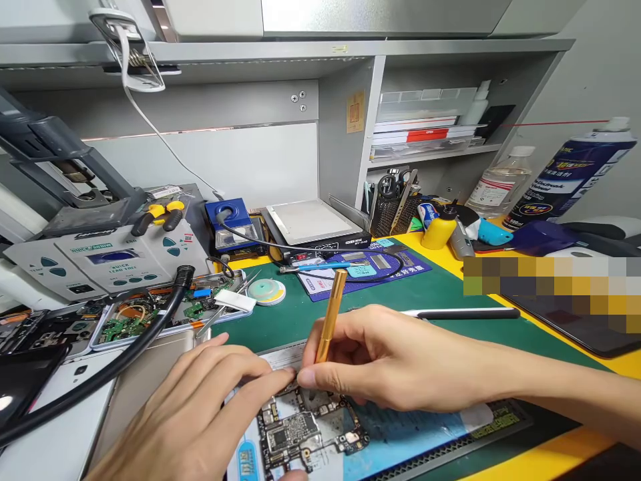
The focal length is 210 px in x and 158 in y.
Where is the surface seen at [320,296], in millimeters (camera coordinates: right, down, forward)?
(-2, 102, 295)

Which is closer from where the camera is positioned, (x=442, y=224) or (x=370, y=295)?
(x=370, y=295)

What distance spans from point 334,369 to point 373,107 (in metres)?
0.41

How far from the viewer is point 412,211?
41.1 cm

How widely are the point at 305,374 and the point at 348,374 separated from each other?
31 millimetres

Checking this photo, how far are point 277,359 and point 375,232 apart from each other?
1.035 ft

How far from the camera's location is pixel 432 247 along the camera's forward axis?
0.40m

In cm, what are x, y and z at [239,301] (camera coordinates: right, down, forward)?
(-10.4, 10.3, 26.0)

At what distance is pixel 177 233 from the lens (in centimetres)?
25.2

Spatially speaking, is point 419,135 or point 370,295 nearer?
point 370,295

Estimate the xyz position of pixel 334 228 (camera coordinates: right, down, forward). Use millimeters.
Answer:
(21, -26, 366)

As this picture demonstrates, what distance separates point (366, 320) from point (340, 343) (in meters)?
0.06

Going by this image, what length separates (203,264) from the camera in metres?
0.30

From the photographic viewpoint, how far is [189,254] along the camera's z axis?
0.28 meters

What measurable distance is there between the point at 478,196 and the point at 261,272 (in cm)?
48.5

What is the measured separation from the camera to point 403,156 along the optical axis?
391mm

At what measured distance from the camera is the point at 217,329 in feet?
0.83

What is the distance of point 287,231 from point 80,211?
27.8 centimetres

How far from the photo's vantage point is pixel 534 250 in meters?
0.38

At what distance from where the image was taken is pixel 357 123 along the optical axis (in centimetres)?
34.0
